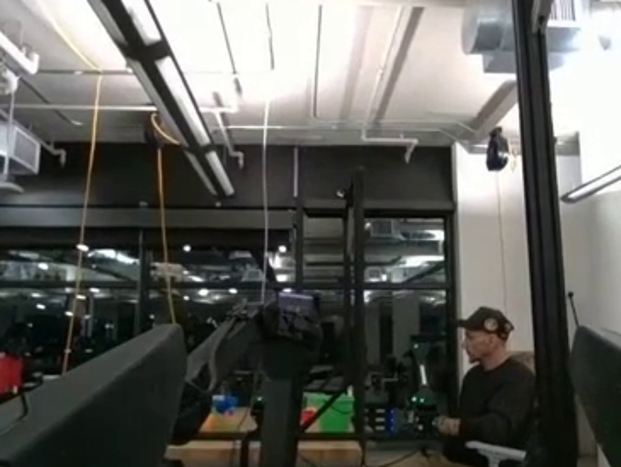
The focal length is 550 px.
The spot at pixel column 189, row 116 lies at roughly 2.95 meters from the camera.
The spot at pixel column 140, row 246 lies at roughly 4.95 meters from the camera.
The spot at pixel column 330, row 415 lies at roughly 2.14 meters from the camera.
